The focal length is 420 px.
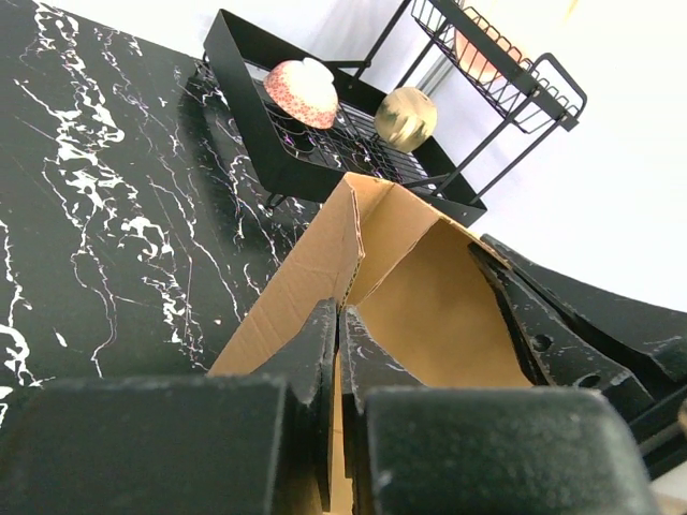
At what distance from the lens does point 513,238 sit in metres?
0.759

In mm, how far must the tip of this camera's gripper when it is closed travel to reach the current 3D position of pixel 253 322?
66

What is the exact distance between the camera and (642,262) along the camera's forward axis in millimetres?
632

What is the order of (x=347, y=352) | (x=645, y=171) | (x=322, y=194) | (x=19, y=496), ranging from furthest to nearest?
(x=645, y=171), (x=322, y=194), (x=347, y=352), (x=19, y=496)

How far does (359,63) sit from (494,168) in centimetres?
31.1

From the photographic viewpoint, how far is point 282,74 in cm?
56.6

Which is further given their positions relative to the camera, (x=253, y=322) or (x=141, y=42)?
(x=141, y=42)

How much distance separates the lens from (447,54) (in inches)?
23.31

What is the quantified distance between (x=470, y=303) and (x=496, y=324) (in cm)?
1.8

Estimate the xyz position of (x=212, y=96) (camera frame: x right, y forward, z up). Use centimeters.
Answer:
(-17.0, 53.1, 21.1)

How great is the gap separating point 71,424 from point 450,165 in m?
0.753

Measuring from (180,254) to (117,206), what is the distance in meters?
0.062

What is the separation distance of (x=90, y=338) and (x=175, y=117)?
0.287 metres

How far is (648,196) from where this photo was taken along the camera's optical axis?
62.4 centimetres

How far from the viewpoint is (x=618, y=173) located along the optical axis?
25.46 inches

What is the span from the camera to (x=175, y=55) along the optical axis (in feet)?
1.784

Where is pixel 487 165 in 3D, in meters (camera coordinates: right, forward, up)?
(0.268, 0.784, 0.180)

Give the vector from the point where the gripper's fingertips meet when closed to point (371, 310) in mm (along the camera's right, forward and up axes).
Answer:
(18, 98, -10)

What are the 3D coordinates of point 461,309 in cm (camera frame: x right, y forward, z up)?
(6.6, 23.7, -2.7)

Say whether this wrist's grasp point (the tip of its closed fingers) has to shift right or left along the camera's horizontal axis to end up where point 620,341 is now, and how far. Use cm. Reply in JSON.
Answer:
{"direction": "right", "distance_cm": 9.5}

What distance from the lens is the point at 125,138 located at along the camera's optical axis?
0.386 meters

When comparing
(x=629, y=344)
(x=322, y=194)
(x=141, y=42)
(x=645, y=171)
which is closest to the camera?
(x=629, y=344)

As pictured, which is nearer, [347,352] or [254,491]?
[254,491]

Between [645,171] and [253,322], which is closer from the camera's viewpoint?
[253,322]

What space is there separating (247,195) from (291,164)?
0.214 feet

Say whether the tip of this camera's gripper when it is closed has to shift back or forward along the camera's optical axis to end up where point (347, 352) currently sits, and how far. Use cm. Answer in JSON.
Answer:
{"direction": "back", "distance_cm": 5.1}

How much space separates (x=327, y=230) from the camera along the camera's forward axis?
0.174 metres
